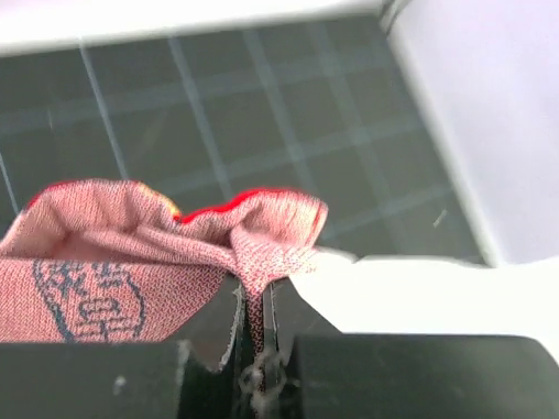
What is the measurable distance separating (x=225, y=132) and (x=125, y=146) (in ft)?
0.397

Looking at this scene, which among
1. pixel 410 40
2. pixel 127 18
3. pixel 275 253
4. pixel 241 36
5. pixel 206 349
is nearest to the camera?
pixel 206 349

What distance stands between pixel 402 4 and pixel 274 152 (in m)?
0.357

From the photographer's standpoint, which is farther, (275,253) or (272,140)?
(272,140)

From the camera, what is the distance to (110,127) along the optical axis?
48.2 cm

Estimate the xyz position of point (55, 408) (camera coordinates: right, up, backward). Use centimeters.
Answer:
(-1.6, -1.4, -3.0)

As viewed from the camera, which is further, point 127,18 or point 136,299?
point 127,18

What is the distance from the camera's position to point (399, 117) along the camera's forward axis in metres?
0.667

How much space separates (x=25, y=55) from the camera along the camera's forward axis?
1.528 feet

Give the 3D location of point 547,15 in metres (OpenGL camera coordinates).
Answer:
(0.330, 0.239, -0.540)

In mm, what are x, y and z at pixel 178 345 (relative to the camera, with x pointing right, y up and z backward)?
(-8, -11, -33)

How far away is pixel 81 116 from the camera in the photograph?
0.473 m

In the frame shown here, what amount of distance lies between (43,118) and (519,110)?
1.975 ft

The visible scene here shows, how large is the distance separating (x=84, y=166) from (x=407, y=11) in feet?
1.815

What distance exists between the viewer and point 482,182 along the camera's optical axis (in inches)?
26.67

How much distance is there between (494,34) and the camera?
60.0 cm

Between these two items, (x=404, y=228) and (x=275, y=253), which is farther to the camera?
(x=404, y=228)

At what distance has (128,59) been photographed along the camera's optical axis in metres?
0.513

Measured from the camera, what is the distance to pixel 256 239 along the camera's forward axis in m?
0.128

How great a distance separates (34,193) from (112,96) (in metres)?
0.141

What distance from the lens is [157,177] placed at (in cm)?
48.9

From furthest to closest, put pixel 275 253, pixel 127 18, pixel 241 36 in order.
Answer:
1. pixel 241 36
2. pixel 127 18
3. pixel 275 253
